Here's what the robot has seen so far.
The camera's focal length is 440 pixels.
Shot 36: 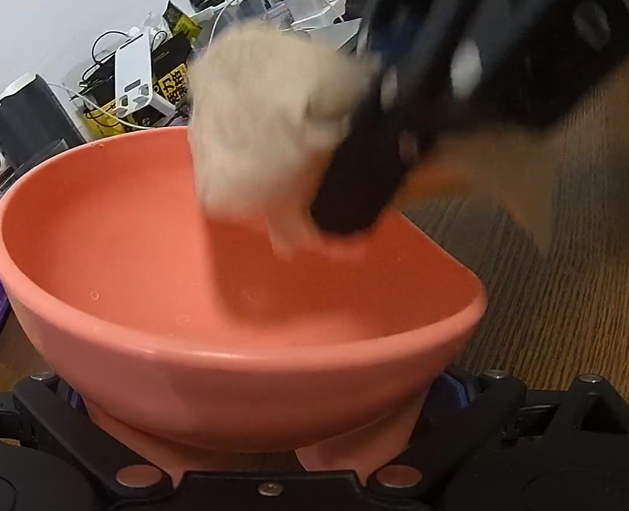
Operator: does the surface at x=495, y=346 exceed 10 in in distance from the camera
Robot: Nope.
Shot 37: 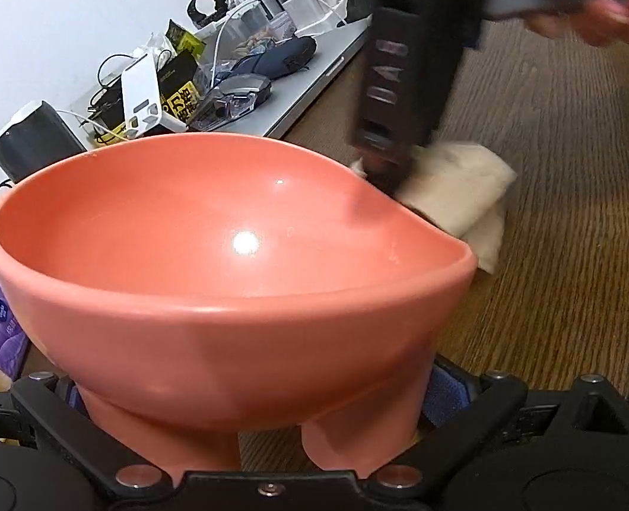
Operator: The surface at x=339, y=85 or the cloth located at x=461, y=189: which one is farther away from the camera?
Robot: The surface at x=339, y=85.
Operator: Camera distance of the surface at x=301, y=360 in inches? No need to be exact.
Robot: 3 in.
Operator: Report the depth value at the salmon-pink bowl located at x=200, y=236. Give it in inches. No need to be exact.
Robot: 7 in.
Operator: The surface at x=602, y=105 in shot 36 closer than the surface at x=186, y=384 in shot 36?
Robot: Nope.
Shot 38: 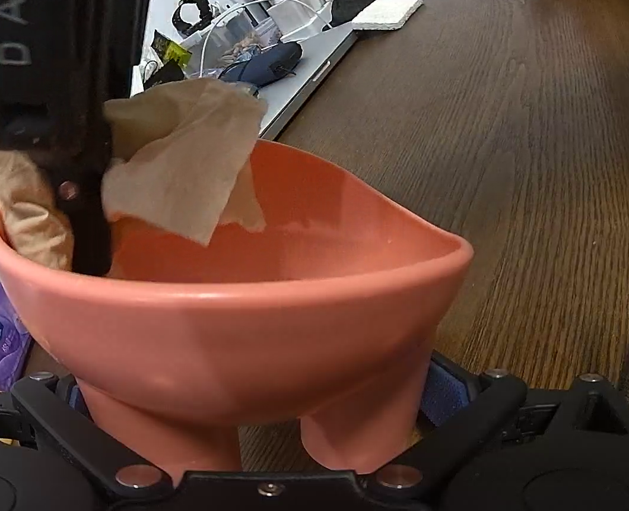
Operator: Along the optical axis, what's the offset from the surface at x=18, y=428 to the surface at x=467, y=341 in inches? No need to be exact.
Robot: 3 in.
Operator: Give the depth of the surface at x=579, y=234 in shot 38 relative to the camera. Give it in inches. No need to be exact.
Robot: 6 in.
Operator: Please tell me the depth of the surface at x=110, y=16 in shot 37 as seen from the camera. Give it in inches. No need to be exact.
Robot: 23 in.
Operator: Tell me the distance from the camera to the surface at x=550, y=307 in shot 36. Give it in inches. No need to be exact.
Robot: 6 in.
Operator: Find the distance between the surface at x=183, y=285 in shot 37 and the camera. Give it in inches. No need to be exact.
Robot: 6 in.
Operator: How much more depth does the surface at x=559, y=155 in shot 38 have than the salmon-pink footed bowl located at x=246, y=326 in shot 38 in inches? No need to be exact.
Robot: 6 in.
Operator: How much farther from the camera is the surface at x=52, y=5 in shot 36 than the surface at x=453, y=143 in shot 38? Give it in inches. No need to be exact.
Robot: 10 in.
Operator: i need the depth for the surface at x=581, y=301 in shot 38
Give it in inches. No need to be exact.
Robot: 6 in.
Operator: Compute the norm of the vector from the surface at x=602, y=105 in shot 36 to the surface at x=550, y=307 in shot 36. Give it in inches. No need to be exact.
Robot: 7 in.
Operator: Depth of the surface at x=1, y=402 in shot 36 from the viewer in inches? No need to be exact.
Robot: 3 in.
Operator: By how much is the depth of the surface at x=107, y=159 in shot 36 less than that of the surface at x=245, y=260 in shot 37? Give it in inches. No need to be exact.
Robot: 1 in.
